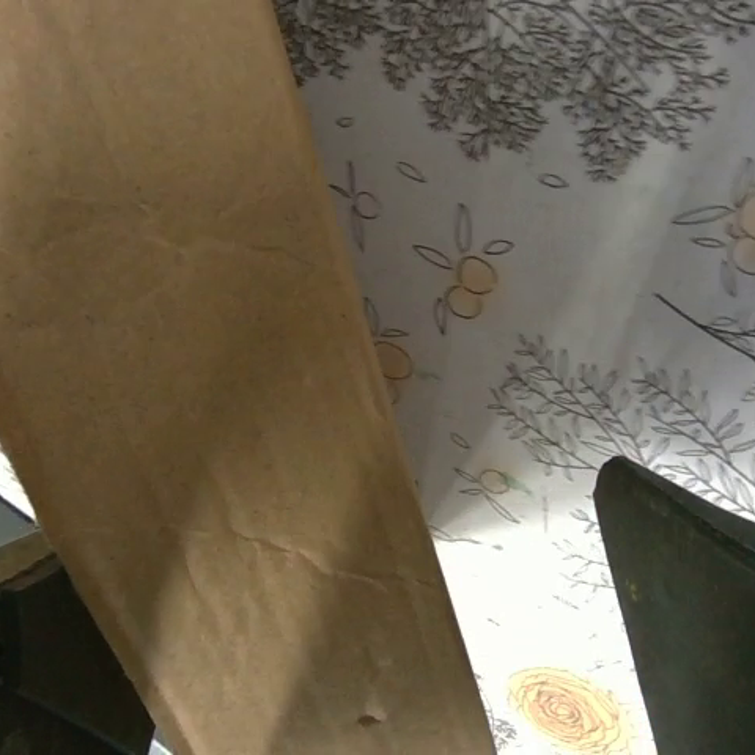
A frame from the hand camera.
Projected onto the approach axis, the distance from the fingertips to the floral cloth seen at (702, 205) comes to 1 in.
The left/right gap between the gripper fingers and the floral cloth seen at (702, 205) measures 2 in right.
